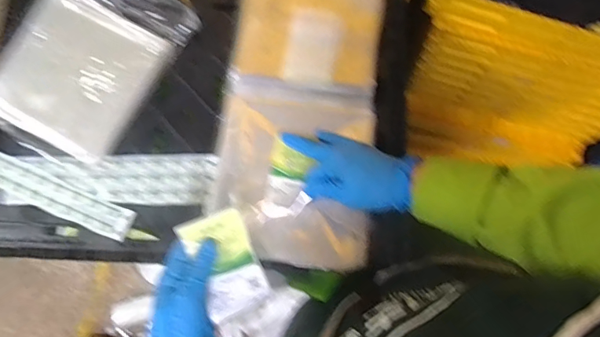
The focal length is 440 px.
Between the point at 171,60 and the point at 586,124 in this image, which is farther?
the point at 586,124

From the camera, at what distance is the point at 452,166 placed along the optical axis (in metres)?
0.474

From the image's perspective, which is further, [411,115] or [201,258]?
[411,115]

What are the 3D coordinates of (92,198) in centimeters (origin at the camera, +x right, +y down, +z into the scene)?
(-27.3, 3.7, 58.8)

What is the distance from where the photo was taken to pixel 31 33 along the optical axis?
0.606 meters

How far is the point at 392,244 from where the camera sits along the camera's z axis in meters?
0.565

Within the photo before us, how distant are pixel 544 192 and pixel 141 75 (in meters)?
0.503

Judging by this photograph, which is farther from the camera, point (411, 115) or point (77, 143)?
point (411, 115)

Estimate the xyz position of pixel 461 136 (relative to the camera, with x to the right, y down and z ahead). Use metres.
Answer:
(0.377, -0.078, 1.030)

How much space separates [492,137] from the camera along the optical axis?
97.0 centimetres

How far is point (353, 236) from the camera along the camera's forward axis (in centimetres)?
56.6

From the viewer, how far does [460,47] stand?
27.97 inches

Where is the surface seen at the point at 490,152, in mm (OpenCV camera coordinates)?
(435, -40, 1010)

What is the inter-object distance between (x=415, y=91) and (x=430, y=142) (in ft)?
0.628

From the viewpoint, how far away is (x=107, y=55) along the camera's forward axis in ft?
1.960

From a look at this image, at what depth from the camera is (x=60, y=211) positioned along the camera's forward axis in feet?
1.923

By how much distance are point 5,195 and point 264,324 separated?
889 millimetres

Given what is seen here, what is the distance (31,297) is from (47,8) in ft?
3.743

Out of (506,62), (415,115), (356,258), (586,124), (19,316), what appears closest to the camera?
(356,258)

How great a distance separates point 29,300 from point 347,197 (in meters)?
1.339

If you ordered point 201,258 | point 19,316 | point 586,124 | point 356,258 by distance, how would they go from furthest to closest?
point 19,316, point 586,124, point 356,258, point 201,258

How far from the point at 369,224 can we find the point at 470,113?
0.512 metres

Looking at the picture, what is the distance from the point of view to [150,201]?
586 millimetres
